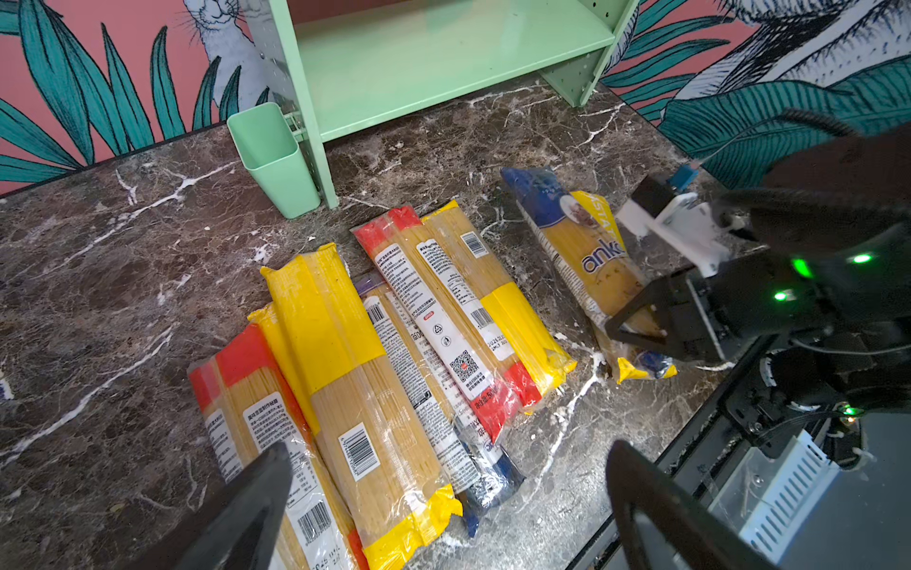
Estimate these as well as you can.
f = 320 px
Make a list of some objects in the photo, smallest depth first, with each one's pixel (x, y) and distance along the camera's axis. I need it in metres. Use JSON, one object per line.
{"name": "yellow noodle package", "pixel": [372, 442], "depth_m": 0.293}
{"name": "yellow noodle package", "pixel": [246, 405], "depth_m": 0.309}
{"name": "yellow noodle package", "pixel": [578, 231], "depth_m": 0.354}
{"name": "yellow noodle package", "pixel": [266, 318], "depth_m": 0.356}
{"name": "yellow noodle package", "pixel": [547, 364], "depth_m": 0.363}
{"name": "green metal shelf", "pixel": [370, 68], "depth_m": 0.406}
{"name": "green plastic bin", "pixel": [266, 146], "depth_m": 0.412}

